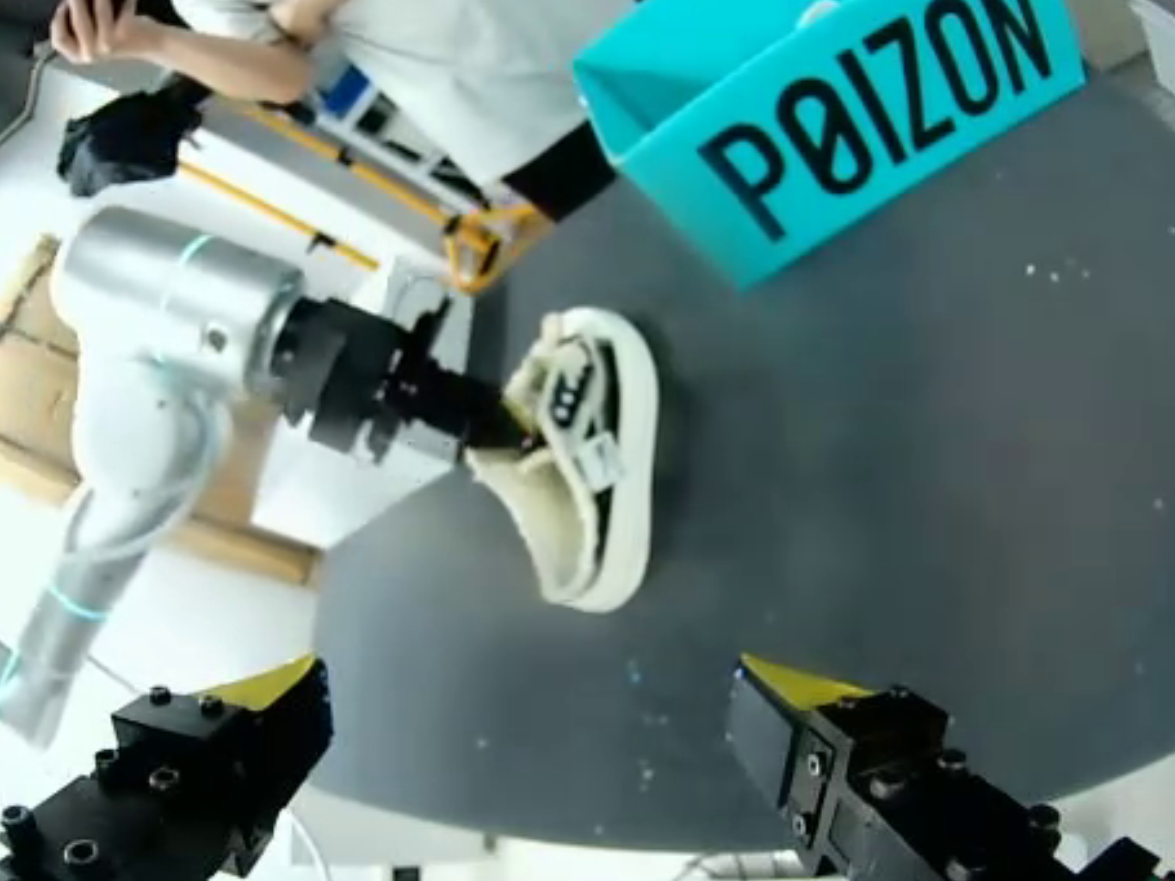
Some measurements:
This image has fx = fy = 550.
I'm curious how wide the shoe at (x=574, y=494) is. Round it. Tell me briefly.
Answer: About 14 centimetres across.
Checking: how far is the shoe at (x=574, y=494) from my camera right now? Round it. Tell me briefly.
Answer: 36 centimetres, roughly.
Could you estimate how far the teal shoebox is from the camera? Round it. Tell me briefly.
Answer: Looks like 27 centimetres.
